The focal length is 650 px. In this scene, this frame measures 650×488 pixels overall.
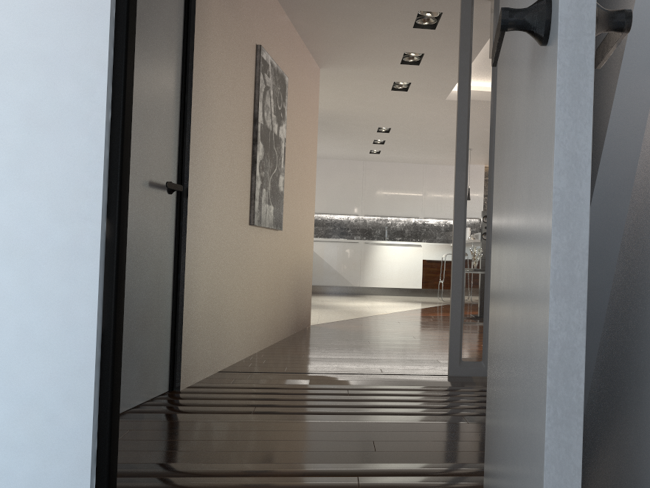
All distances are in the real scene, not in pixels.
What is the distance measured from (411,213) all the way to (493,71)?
8.46 meters

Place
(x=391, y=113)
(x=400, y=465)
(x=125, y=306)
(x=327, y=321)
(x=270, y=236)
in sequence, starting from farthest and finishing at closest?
1. (x=391, y=113)
2. (x=327, y=321)
3. (x=270, y=236)
4. (x=125, y=306)
5. (x=400, y=465)

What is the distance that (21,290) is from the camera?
1.56m

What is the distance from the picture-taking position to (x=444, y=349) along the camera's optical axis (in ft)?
15.9

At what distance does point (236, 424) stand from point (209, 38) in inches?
78.1

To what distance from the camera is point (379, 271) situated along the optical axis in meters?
11.8

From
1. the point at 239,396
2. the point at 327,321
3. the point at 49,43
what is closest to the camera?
the point at 49,43

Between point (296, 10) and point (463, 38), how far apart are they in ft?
5.38

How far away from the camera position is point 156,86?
298cm

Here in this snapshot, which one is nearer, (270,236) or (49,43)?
(49,43)

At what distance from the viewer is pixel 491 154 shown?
3.76 meters

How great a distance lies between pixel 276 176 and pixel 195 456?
112 inches

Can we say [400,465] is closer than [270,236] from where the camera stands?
Yes

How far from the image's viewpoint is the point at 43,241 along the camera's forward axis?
156 cm

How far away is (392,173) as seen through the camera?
481 inches

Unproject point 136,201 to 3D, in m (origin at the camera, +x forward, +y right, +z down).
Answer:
(2.84, -0.78, -0.18)

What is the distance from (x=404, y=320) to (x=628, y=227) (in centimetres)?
625

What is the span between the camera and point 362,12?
4.85 metres

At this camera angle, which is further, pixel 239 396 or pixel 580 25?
pixel 239 396

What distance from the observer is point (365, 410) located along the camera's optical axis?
9.37 feet

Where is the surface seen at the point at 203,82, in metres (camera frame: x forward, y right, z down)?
(3.40, -0.61, -0.82)

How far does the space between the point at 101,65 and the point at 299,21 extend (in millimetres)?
3848

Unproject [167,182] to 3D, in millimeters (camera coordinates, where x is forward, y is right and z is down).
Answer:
(2990, -690, -270)
